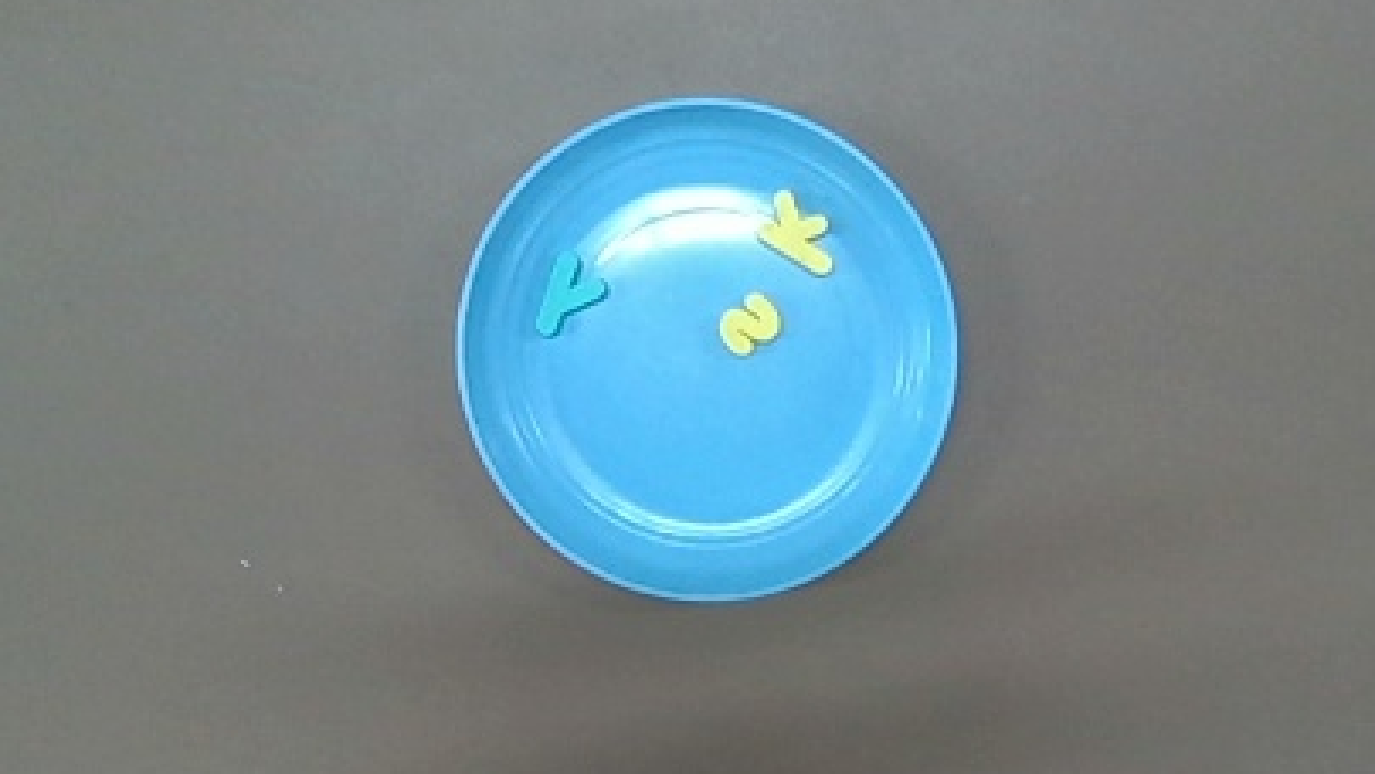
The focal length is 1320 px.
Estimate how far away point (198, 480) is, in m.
0.55
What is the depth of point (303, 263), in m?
0.54
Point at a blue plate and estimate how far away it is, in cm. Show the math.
Pixel: (704, 307)
Edges: (707, 100), (707, 599)
Apparent size = 599 - 100 = 499 px
Real size ≈ 19.7 cm
Depth = focal length × real size / apparent size = 1320 × 19.7 / 499 = 52.1 cm
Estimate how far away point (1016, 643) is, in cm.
57.1
